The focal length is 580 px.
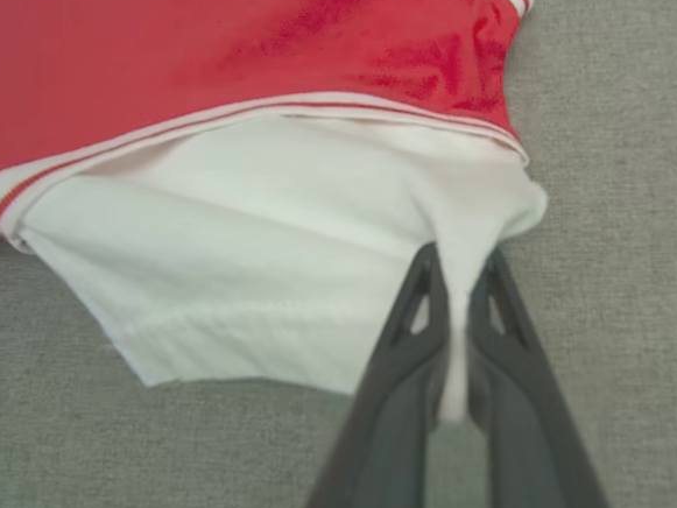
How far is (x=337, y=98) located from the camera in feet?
0.615

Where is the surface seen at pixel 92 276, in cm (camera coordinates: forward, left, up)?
(15.8, 6.0, -0.5)

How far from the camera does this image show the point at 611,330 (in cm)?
16.1

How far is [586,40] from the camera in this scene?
0.652ft

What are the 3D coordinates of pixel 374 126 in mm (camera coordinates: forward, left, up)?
(173, -11, 39)

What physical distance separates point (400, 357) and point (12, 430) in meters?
0.173

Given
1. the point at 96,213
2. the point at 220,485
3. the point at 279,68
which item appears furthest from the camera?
the point at 279,68

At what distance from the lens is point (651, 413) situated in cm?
15.2

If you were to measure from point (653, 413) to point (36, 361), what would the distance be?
0.196 meters

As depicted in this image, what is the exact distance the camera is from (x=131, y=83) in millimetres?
224

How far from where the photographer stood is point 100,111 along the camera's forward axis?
220 mm

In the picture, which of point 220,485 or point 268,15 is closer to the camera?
point 220,485

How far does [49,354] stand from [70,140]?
0.239 ft

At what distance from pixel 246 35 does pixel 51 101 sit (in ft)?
0.245

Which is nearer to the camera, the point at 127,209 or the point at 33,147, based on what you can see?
the point at 127,209

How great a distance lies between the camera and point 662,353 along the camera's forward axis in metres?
0.155

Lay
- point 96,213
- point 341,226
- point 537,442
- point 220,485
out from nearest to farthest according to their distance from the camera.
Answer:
point 537,442
point 341,226
point 96,213
point 220,485

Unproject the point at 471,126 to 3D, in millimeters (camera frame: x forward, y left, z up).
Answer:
(175, -41, 41)

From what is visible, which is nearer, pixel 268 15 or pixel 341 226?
pixel 341 226

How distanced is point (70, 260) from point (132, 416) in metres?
0.060

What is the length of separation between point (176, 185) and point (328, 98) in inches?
2.31

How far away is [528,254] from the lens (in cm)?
17.5

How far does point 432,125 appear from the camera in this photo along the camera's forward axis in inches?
6.84
